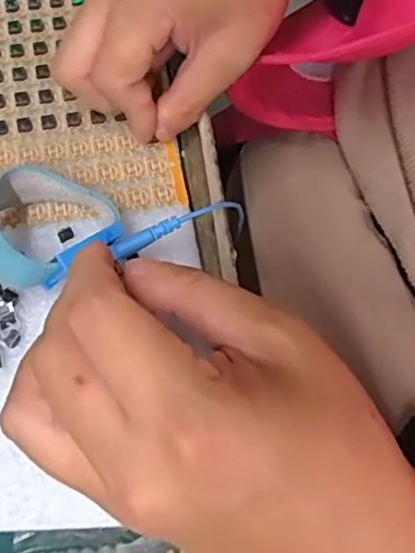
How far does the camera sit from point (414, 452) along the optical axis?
254 millimetres

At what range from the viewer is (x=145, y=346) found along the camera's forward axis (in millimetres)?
159

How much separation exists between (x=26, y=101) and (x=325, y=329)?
0.580 feet

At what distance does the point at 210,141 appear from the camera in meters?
0.255

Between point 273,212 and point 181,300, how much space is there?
152 mm

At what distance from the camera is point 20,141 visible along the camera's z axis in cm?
25.8

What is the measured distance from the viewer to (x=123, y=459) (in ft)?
0.528

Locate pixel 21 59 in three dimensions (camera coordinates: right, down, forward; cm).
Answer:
(-8.7, -10.1, 26.9)

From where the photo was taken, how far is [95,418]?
16.6cm

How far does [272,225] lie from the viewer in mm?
332

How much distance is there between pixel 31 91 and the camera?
266 mm

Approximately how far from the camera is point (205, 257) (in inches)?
10.22

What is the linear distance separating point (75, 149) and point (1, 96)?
0.138 ft

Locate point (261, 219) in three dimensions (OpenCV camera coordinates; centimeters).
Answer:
(2.7, -3.3, 33.5)

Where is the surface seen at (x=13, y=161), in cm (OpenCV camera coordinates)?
(-8.3, -4.9, 25.5)
